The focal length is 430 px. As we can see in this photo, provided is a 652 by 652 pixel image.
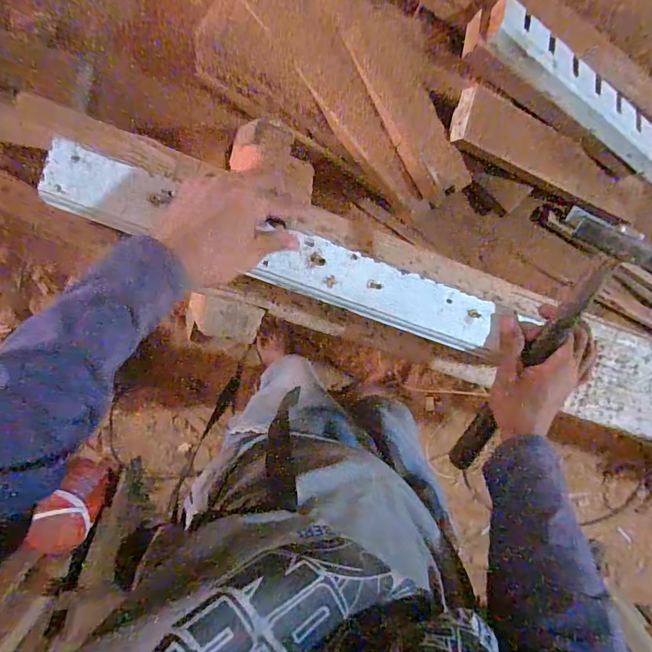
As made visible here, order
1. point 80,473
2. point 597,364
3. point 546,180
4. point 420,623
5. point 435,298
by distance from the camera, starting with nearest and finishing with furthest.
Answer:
point 420,623 → point 80,473 → point 435,298 → point 597,364 → point 546,180

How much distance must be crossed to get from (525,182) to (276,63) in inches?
25.45

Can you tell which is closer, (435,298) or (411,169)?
(435,298)

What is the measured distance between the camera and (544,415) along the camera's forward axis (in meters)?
0.417

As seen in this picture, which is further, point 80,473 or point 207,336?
point 207,336

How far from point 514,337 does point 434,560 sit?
22.6 centimetres

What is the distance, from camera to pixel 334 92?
902mm

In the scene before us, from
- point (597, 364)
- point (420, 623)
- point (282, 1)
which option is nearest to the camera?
point (420, 623)

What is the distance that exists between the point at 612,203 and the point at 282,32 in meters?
0.903

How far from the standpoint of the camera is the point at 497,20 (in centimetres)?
85.5

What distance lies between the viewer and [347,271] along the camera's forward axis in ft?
1.359

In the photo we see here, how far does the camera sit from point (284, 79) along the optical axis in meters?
0.918

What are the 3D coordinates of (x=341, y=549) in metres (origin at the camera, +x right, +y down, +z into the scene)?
(0.011, 0.160, 0.303)

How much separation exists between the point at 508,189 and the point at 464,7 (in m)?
0.403

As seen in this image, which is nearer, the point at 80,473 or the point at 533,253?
the point at 80,473

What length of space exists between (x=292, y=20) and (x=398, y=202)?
0.428 meters

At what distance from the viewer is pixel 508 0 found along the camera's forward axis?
838mm

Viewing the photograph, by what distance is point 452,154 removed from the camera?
2.947 ft

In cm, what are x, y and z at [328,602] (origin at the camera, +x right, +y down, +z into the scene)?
(0.2, 17.6, 27.0)

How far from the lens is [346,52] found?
877mm

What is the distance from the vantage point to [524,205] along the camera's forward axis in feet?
3.542

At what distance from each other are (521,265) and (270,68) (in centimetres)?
78.2

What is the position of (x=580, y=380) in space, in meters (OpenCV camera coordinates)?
(0.265, 0.056, 0.442)
